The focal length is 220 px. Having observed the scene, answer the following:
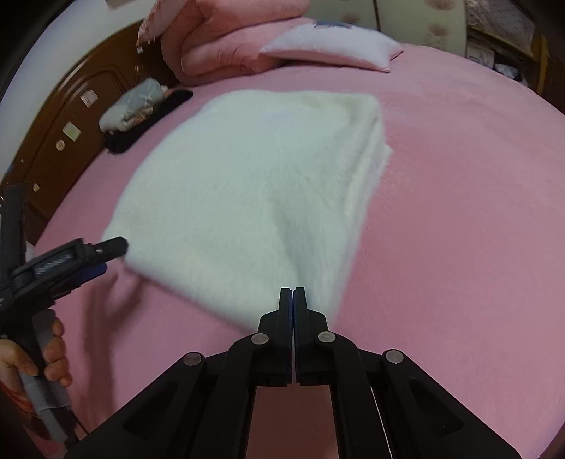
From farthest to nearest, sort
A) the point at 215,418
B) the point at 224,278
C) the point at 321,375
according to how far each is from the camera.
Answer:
the point at 224,278 > the point at 321,375 > the point at 215,418

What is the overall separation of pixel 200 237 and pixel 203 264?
0.101 ft

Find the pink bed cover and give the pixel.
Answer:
(459, 212)

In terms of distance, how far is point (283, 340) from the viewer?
3.26 inches

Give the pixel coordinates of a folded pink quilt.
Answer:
(226, 42)

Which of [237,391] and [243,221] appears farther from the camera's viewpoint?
[243,221]

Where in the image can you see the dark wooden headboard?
(67,117)

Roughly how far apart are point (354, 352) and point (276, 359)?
1.17 inches

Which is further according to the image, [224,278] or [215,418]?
[224,278]

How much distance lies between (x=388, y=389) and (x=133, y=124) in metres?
0.897

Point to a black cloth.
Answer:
(148, 117)

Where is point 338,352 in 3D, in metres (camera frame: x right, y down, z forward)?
(0.020, 0.043, 0.072)

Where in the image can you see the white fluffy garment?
(254, 184)

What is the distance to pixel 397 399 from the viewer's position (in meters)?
0.050

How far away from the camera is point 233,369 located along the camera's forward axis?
6.4 centimetres

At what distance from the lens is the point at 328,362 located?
0.071 metres

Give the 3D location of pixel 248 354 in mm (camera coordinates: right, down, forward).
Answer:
(-14, 44, 72)

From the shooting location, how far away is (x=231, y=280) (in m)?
0.188

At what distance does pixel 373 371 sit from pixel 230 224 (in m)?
0.186

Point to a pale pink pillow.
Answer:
(335, 46)

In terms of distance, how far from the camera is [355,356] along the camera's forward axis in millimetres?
68

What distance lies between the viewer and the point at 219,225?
0.217 metres

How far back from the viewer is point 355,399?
0.160 feet
